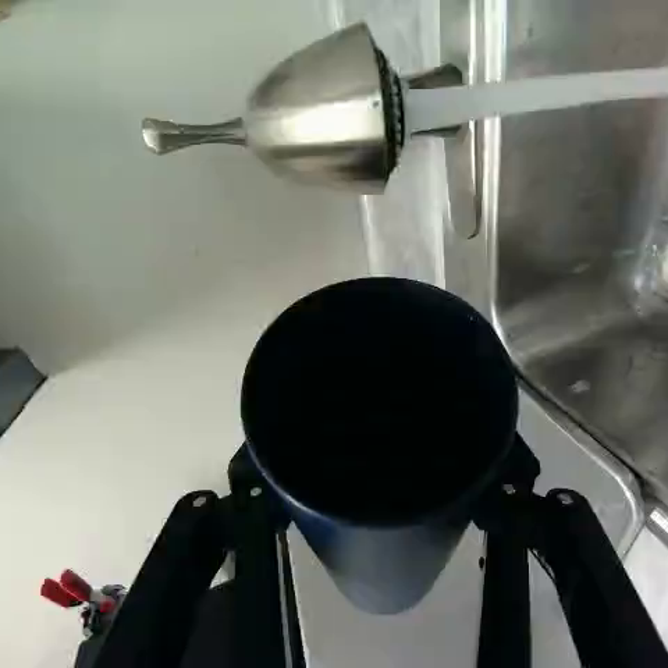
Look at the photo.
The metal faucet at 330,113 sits 10.9 centimeters from the camera.
